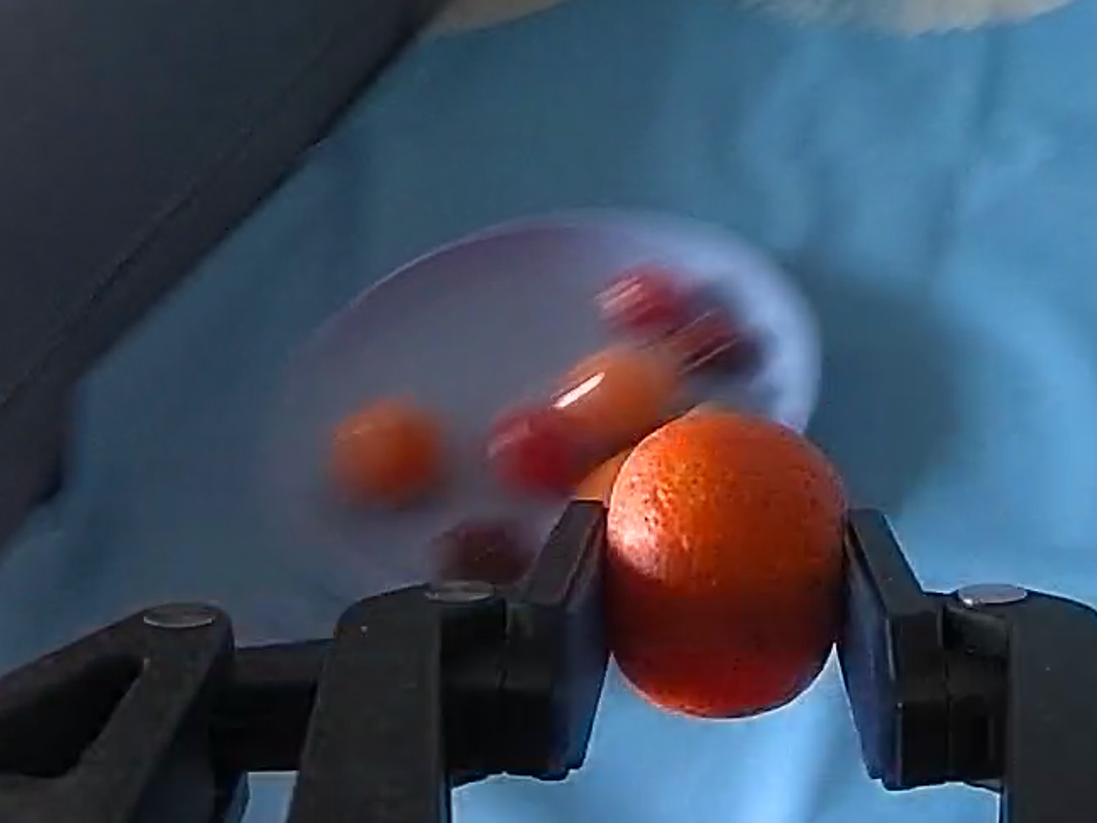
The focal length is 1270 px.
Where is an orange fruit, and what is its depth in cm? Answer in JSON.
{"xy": [725, 515], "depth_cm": 12.7}
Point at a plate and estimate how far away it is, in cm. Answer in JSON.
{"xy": [471, 332], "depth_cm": 50.8}
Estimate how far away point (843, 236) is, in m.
0.544
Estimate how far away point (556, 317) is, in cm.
51.0
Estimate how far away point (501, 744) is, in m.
0.096
